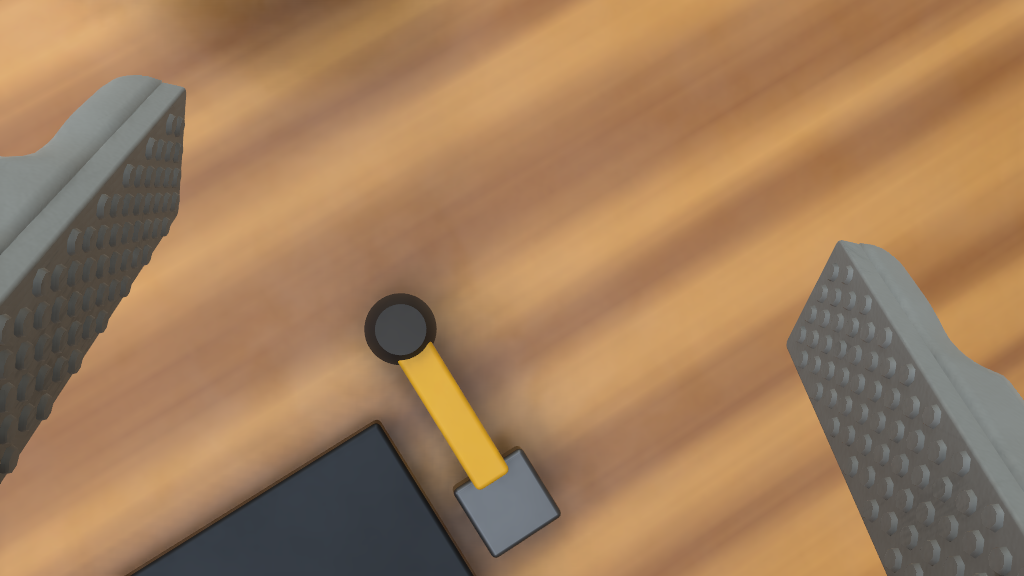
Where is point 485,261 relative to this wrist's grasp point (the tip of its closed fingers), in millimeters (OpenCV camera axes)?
(-10, 0, 210)

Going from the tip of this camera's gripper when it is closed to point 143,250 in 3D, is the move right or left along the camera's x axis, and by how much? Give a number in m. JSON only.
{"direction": "left", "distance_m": 0.052}

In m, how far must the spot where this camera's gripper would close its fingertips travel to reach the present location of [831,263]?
0.052

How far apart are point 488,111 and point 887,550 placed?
0.269 meters

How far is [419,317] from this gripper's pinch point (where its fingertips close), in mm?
181

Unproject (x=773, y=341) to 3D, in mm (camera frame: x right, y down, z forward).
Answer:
(106, 22, 370)

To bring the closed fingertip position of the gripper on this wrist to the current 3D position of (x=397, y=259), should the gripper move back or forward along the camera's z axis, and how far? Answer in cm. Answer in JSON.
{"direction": "forward", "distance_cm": 20.6}

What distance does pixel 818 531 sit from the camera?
371mm

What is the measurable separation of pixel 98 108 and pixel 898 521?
116 mm

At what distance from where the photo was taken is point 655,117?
1.200ft

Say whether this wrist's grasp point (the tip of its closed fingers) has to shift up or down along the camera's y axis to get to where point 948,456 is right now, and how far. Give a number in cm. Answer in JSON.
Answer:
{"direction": "down", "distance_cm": 3.0}

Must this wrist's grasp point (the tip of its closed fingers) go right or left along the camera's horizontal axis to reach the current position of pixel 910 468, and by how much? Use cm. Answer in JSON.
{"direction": "right", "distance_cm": 5.1}

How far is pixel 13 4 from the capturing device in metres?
0.335

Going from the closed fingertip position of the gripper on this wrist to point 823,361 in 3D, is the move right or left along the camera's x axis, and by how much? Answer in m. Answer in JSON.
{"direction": "right", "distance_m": 0.049}

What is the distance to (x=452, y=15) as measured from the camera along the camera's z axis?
1.169 feet

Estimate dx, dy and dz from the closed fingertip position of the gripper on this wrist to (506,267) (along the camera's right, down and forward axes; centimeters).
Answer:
(-0.2, 0.2, 21.1)

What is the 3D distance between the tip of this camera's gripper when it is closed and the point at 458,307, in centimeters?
21.0

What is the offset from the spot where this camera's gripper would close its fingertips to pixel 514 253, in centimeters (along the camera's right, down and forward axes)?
(0.1, -0.4, 21.1)

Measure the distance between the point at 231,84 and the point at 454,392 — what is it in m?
0.144

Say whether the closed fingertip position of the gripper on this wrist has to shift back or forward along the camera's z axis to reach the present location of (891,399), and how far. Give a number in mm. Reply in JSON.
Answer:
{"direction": "back", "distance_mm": 24}
